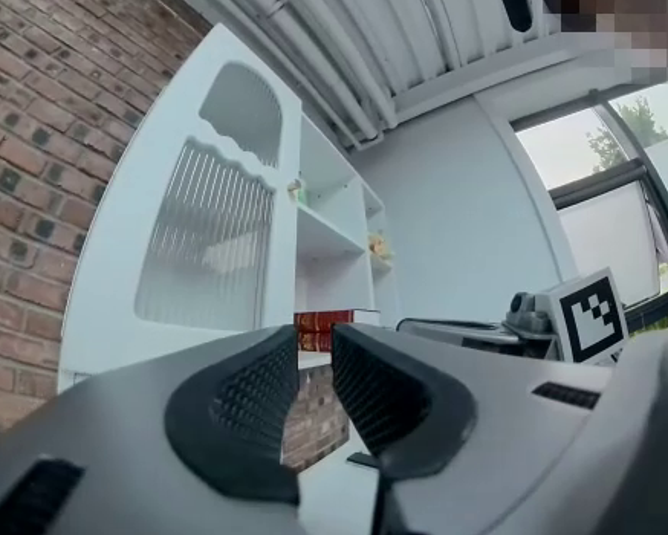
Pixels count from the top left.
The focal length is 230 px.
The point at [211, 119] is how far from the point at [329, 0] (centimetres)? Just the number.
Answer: 136.1
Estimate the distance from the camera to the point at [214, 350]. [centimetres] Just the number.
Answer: 8.3
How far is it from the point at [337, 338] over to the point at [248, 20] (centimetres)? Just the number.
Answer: 128.2
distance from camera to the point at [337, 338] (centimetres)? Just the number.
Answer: 11.7
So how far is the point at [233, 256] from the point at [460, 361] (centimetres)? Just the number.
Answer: 30.3
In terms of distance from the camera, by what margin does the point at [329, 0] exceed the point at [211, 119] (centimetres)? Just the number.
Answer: 48.7
